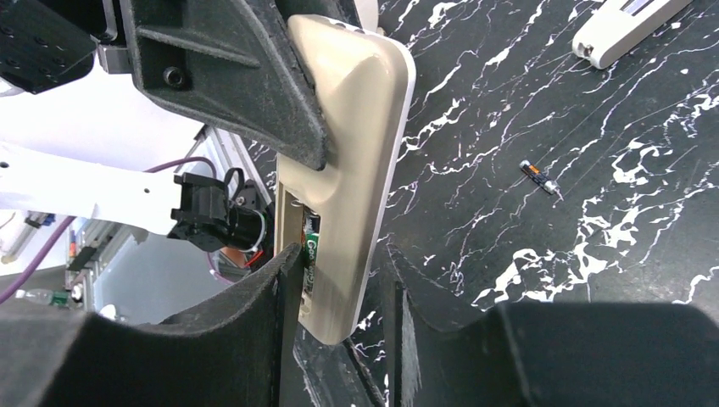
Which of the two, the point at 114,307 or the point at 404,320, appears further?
the point at 114,307

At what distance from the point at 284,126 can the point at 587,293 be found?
30.8cm

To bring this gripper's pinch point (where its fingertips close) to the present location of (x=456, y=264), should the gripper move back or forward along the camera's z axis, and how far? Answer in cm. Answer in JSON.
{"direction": "forward", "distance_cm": 23.0}

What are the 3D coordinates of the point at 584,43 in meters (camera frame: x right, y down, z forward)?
(0.212, -0.154, 0.343)

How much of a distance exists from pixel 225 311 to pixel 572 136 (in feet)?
1.213

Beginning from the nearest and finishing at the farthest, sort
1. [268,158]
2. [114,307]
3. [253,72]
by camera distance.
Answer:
[253,72]
[268,158]
[114,307]

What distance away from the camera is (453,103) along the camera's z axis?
437 millimetres

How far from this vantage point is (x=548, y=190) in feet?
1.130

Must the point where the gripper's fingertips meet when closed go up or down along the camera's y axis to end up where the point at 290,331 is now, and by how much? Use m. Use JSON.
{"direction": "down", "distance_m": 0.022}

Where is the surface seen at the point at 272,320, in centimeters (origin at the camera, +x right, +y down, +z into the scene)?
(-2.2, 2.9, 9.3)

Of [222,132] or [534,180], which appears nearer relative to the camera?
[534,180]

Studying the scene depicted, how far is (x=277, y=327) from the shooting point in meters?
0.099

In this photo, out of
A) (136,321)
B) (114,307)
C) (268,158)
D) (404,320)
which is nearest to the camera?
(404,320)

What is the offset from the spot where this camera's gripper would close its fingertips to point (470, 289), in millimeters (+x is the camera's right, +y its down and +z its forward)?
(118, 64, 215)

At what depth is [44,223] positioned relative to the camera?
1097mm

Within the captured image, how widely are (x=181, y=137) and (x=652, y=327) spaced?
2.710 ft

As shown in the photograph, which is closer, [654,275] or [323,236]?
[323,236]

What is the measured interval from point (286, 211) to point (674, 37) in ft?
1.284

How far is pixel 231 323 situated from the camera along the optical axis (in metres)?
0.068

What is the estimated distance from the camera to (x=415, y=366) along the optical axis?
6.2 centimetres

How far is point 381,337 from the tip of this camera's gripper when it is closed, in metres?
0.285

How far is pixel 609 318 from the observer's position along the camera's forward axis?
1.31 inches

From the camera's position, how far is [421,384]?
0.060 m

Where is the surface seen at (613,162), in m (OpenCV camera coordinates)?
(0.226, -0.040, 0.325)

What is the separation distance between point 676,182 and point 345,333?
306mm

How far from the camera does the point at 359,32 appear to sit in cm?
10.6

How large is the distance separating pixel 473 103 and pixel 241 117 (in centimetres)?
35.6
